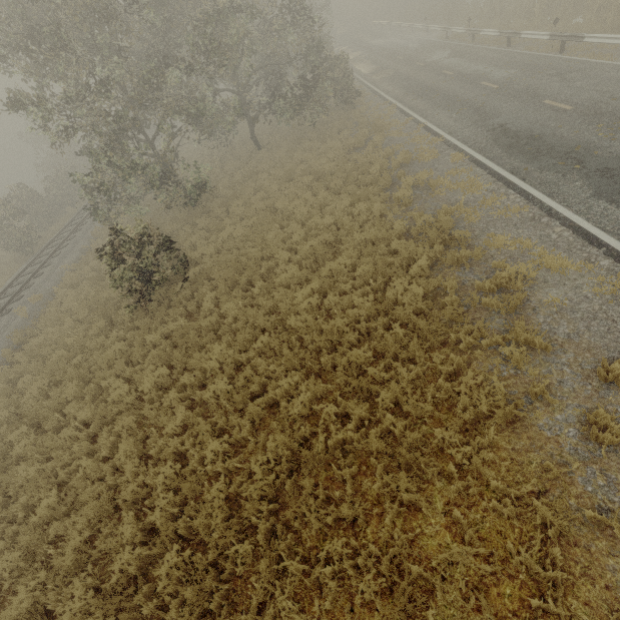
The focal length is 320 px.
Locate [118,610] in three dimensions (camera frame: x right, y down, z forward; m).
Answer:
(-3.34, 5.25, 5.56)

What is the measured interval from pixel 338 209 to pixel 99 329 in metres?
10.2

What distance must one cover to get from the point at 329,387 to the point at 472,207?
7.19m

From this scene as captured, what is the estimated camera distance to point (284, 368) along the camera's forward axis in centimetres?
790

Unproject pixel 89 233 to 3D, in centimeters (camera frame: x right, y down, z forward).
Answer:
(-1430, -495, 2083)

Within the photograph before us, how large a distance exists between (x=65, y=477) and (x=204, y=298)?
232 inches

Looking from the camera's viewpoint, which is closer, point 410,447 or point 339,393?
point 410,447

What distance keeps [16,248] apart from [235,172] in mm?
15668

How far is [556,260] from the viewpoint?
292 inches

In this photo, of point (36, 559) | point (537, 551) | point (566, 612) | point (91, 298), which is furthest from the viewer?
point (91, 298)

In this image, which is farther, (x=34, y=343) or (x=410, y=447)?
(x=34, y=343)

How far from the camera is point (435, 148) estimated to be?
44.0 ft

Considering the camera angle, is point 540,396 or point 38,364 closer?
point 540,396

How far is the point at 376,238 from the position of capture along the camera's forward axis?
10.0 metres

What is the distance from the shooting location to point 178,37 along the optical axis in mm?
14718

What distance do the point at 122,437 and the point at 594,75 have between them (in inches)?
834

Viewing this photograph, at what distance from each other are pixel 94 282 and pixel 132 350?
22.5 ft

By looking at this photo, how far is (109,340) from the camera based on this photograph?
11.1 metres

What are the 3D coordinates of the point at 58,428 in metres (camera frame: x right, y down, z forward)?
(-7.30, 3.43, 9.28)

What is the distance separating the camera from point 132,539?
240 inches

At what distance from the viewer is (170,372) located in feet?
31.2

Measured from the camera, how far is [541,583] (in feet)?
13.7

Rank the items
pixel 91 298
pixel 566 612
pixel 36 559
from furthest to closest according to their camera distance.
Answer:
pixel 91 298 → pixel 36 559 → pixel 566 612
